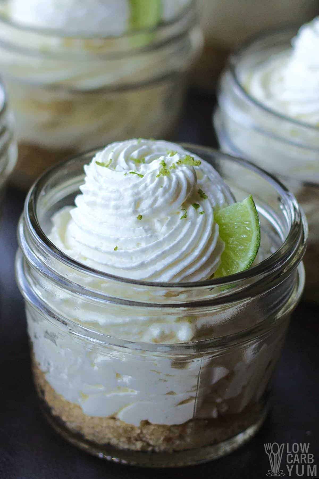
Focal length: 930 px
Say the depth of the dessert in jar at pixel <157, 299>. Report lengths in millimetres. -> 221 mm, roughly.
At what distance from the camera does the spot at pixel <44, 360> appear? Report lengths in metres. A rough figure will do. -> 0.25 m.
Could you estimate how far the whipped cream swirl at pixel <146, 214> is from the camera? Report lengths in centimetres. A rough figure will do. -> It's 23 cm away.
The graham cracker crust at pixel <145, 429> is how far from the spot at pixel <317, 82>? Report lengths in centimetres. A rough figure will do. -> I get 13 cm.
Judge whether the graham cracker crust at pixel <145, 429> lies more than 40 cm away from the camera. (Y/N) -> N
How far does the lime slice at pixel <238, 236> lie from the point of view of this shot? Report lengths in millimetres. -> 236 mm from the camera.
